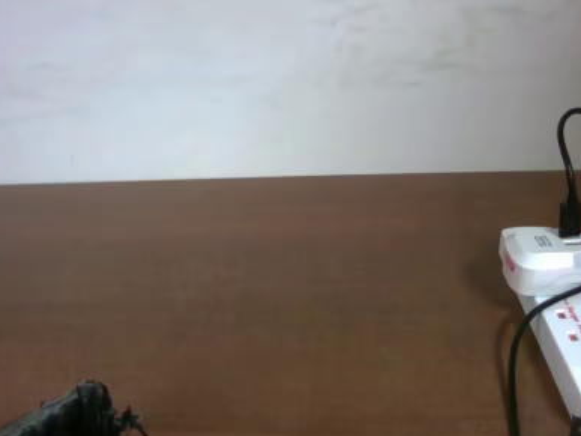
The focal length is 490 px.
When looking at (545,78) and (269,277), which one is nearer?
(269,277)

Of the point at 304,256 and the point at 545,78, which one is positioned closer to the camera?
the point at 304,256

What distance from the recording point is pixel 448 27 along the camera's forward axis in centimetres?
53.0

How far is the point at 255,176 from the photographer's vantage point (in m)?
0.643

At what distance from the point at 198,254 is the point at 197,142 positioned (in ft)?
0.647

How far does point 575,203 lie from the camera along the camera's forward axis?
32.9 cm

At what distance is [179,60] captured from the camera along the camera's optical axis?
584mm

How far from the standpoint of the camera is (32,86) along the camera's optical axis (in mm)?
621

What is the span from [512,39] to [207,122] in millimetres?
370

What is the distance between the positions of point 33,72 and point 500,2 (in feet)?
1.773

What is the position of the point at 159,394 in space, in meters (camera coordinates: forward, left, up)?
(0.328, 0.084, -0.116)

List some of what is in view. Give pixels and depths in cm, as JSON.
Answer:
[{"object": "pale wall", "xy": [249, 68], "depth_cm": 57.9}]

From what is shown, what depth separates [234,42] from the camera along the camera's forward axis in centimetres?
56.7

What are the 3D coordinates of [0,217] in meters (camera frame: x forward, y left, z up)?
(0.601, 0.330, 0.000)

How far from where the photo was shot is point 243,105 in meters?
0.601

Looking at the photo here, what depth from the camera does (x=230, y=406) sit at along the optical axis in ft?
1.021

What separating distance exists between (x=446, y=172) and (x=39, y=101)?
1.662 ft

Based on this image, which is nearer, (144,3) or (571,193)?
(571,193)
